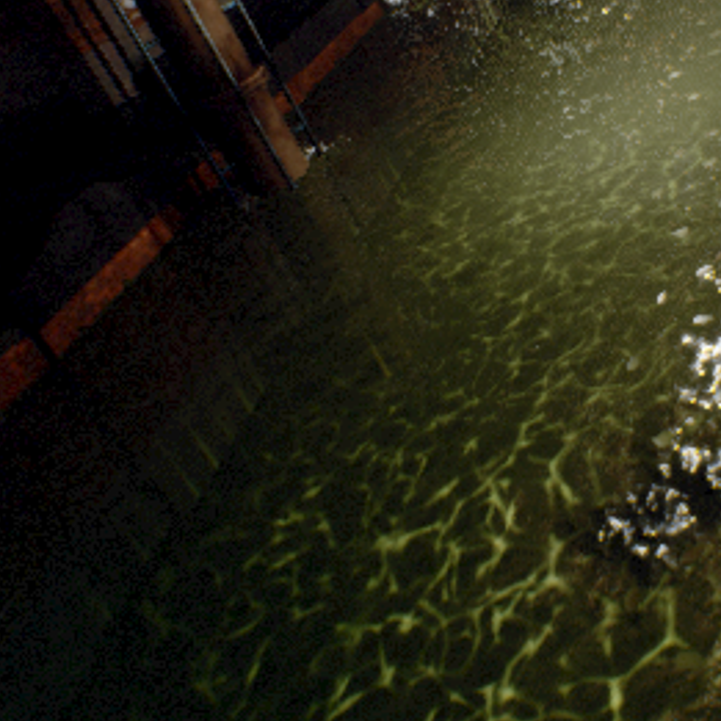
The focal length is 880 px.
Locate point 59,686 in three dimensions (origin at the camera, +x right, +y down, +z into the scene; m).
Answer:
(-3.35, 3.58, 12.02)

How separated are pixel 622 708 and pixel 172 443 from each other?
7237mm

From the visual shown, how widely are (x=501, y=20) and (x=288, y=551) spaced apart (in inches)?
797

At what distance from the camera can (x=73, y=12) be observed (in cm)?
1591

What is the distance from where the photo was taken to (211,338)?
14.7 meters

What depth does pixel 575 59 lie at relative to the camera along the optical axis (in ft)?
77.8

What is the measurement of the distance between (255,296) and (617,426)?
685 centimetres

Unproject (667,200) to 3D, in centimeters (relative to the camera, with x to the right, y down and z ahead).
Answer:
(592, -308, 1614)

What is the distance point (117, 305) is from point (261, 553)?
3.96 m

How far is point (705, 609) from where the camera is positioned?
9.55 meters

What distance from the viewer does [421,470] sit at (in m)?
13.6

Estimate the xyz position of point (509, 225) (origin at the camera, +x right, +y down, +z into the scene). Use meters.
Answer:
(3.16, -2.88, 18.13)

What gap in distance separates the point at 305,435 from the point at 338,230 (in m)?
3.30

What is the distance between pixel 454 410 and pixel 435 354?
1535mm

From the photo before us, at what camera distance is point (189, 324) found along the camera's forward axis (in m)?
14.3

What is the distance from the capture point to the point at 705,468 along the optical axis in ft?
35.6

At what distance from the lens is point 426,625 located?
1163 centimetres

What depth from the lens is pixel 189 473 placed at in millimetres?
14018
